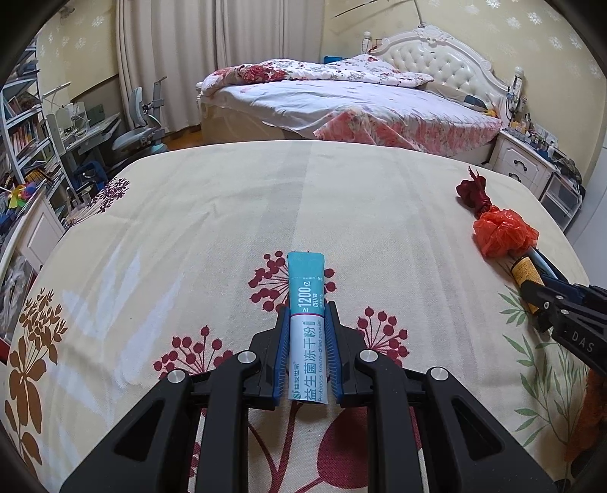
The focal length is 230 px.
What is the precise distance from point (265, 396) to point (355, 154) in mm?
298

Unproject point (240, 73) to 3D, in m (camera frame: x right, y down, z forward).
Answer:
(-0.337, -0.919, 0.876)

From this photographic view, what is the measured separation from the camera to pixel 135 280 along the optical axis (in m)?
0.15

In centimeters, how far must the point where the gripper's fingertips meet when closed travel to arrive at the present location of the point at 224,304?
5.4

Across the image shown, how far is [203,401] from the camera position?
61mm

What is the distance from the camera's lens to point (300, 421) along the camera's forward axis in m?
0.10

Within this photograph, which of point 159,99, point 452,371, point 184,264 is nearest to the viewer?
point 452,371

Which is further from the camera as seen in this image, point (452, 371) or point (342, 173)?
point (342, 173)

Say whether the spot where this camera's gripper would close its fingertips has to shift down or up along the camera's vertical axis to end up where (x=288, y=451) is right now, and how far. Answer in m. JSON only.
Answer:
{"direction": "down", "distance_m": 0.062}

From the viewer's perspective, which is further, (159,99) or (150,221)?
(159,99)

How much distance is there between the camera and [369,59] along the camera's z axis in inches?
67.99

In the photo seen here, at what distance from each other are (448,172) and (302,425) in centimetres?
34.3

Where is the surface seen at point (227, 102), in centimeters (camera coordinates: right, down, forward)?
(-41.9, -79.8, 97.9)

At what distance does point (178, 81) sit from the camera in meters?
1.65

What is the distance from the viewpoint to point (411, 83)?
132.6 cm

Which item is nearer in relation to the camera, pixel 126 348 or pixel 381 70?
pixel 126 348

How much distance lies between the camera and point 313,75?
1009 millimetres

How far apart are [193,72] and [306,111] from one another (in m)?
2.25

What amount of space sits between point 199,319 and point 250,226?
0.09m

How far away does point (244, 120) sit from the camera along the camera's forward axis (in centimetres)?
89.0

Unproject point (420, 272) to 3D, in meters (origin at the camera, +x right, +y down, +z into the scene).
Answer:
(0.085, 0.013, 0.160)

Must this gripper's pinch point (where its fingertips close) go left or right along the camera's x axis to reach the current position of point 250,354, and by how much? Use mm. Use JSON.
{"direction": "left", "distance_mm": 20}

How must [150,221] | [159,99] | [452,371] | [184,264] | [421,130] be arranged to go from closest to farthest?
[452,371]
[184,264]
[150,221]
[421,130]
[159,99]

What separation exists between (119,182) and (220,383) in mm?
374

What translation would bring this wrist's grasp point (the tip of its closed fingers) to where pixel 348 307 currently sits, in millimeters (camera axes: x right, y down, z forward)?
(26, -2, 11)

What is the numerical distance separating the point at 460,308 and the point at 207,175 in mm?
290

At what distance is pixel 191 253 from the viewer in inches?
6.65
